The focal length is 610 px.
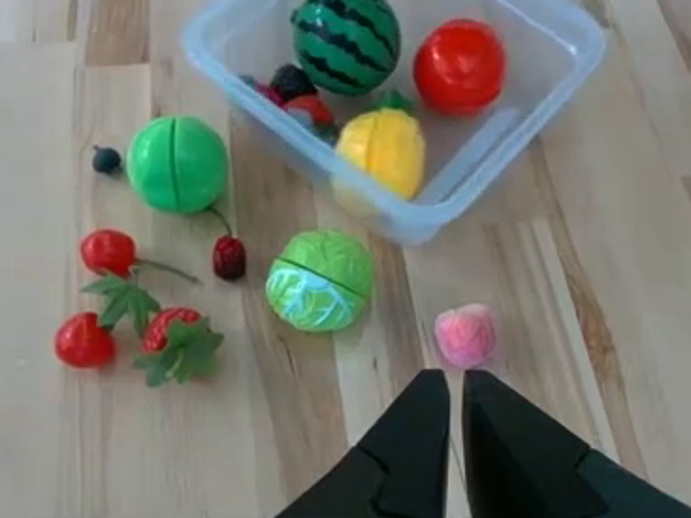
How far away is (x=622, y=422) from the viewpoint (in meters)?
0.30

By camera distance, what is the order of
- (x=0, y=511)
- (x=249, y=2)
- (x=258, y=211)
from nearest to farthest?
(x=0, y=511), (x=258, y=211), (x=249, y=2)

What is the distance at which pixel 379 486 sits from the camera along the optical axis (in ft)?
0.21

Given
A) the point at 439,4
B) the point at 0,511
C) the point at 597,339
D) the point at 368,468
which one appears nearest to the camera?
the point at 368,468

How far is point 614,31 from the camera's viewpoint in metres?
0.42

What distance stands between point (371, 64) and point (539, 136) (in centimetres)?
11.5

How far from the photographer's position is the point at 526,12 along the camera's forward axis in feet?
1.34

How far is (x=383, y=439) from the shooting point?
0.07 metres

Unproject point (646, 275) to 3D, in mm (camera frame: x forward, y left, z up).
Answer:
(334, -174, -9)

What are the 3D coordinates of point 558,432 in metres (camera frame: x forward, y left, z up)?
(0.076, -0.028, -0.023)

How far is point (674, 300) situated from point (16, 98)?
0.40 meters

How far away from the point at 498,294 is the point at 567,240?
57 millimetres

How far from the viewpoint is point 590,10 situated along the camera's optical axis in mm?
426

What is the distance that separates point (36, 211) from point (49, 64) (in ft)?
0.33

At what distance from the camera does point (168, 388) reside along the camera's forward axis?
30.1 centimetres

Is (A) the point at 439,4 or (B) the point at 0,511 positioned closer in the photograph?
(B) the point at 0,511

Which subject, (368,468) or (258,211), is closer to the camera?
(368,468)

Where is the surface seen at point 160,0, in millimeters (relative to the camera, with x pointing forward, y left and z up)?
(414, 116, 164)

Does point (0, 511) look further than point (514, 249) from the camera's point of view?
No

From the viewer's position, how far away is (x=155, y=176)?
31.4 cm

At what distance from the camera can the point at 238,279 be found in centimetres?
32.7

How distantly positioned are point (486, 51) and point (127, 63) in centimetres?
21.5

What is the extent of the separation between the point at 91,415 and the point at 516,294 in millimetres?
222
